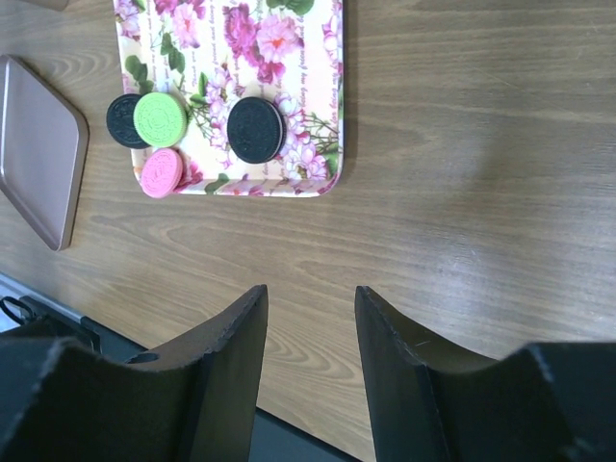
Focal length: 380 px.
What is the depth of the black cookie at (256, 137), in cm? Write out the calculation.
Physical size ≈ 4.5 cm
Edge pixels: (256, 97), (256, 164)
Apparent size = 164 - 97 = 67 px
Distance = focal length · physical size / apparent size = 380 · 4.5 / 67 = 25.5 cm
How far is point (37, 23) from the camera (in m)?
0.412
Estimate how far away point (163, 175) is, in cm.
31.8
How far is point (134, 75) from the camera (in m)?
0.329
